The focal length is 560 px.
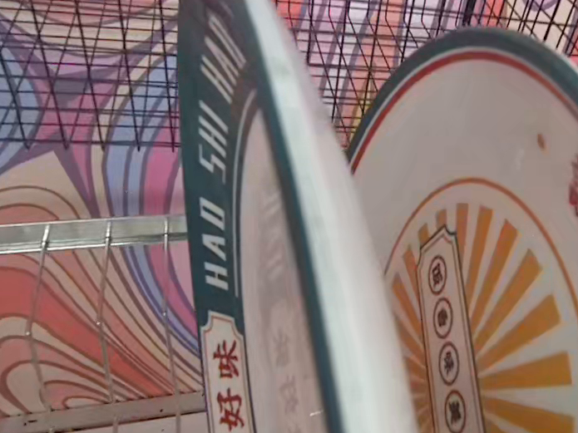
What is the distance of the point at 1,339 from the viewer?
1.816 ft

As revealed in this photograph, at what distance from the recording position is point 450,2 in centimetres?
40.4

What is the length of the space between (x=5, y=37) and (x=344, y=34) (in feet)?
0.724

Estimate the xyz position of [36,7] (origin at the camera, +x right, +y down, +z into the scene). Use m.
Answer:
(-0.153, -0.124, 0.405)

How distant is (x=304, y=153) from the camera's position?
0.075 meters

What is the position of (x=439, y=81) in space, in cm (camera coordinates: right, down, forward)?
(4.7, -3.9, 16.7)

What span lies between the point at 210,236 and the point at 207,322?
0.036 metres

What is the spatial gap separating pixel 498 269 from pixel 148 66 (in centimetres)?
33.9

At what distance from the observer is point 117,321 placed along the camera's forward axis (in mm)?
559

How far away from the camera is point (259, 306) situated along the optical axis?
0.602 ft

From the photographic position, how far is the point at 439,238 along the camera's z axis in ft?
0.599

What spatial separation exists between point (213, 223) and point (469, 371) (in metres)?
0.098

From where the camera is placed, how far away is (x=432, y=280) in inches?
7.35

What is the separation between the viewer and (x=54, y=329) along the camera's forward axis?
55.6 cm

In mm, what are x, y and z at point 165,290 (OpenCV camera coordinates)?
(-105, 64, 548)

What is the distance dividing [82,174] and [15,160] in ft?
0.141

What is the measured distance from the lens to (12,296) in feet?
1.740
